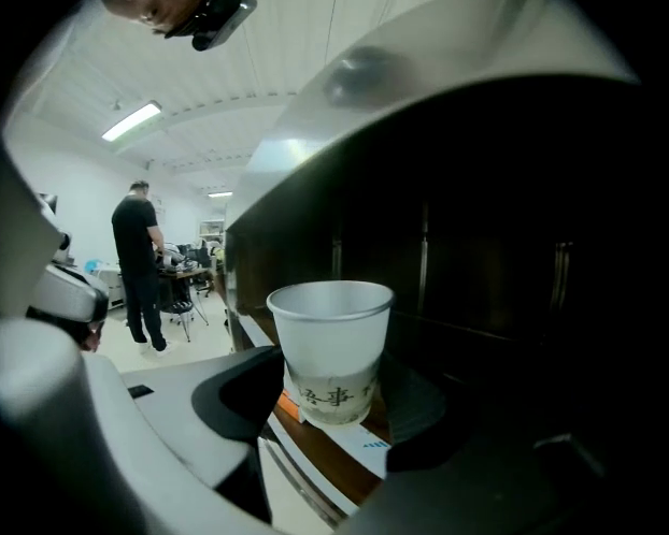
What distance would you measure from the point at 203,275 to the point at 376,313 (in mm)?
4102

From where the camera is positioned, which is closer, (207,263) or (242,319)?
(242,319)

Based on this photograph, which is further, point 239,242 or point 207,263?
point 207,263

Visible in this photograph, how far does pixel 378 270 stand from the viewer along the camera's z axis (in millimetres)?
533

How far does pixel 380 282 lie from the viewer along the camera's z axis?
1.726 feet

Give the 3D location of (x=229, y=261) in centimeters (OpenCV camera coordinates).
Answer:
(-29.5, -1.6, 40.8)

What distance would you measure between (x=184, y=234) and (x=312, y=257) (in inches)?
162.11

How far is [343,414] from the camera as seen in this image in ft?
0.254

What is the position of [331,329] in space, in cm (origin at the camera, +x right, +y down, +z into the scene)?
(-0.1, 2.5, 6.3)

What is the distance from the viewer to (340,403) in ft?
0.249

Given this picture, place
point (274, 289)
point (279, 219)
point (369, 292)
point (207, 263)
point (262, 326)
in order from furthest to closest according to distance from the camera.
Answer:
point (207, 263) → point (274, 289) → point (262, 326) → point (279, 219) → point (369, 292)

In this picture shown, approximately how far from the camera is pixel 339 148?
0.234 feet

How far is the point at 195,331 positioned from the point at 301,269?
1808 mm

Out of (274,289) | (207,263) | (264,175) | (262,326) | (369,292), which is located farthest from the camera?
(207,263)

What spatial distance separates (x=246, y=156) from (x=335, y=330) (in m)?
3.616

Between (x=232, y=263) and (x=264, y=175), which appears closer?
(x=264, y=175)

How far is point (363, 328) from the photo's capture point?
66 mm

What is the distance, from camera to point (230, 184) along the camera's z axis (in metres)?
3.193

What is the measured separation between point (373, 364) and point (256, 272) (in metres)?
0.465

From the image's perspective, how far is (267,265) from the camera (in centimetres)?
48.5

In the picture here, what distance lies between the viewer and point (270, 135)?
130 mm

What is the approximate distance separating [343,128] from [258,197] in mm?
123

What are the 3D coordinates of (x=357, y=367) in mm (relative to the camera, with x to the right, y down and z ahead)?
(11, 49, 72)
